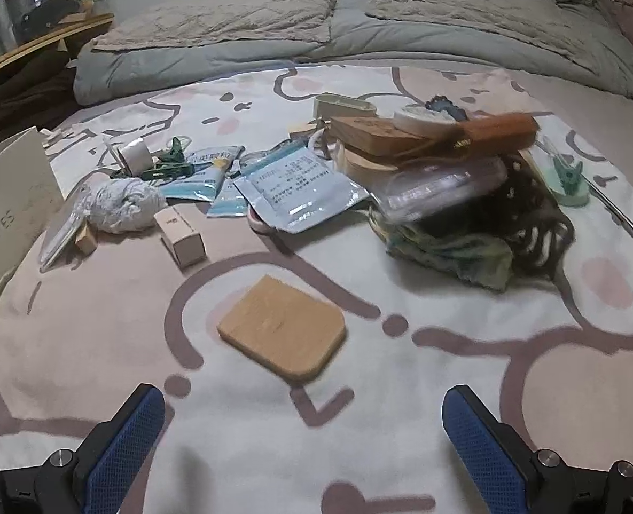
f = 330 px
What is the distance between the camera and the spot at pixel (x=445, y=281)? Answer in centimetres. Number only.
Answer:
17.7
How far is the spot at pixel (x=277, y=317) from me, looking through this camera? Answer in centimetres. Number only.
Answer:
15.8
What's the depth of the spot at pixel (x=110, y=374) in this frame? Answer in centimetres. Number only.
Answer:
14.5
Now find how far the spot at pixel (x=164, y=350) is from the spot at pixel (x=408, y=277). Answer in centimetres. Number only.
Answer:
13.9
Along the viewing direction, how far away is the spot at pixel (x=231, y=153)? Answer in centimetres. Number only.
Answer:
30.4
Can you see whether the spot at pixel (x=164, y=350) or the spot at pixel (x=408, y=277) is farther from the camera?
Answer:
spot at pixel (x=408, y=277)
